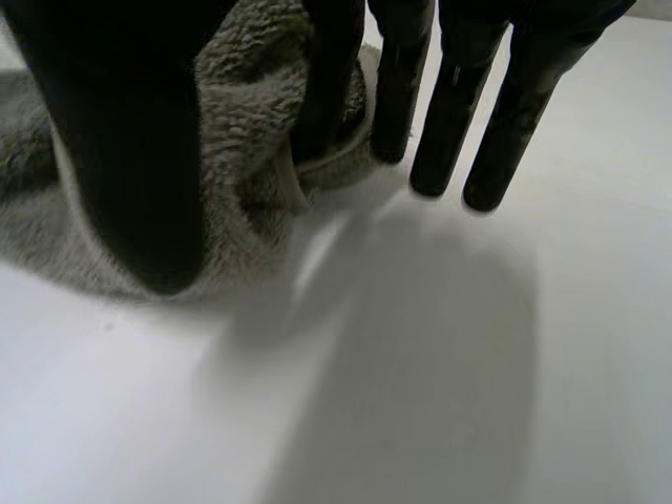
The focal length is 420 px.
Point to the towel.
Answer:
(243,126)

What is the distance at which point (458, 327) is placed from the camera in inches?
7.88

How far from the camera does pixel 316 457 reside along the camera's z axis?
169mm

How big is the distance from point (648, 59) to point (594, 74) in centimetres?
9.4

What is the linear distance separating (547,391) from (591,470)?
3.3cm

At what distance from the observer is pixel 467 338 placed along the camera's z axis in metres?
0.197

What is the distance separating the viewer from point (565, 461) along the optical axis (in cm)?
16.6

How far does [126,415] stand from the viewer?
180 millimetres

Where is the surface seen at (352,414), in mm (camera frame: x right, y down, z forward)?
(9, 72, 178)

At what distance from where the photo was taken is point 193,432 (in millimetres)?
176

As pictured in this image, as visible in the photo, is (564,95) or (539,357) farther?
(564,95)

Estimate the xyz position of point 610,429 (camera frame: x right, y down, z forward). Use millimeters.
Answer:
(118, 77, 173)

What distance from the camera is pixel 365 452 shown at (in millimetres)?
169

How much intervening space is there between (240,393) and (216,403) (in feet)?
0.037

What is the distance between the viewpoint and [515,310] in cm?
20.6

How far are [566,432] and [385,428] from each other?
7.6cm
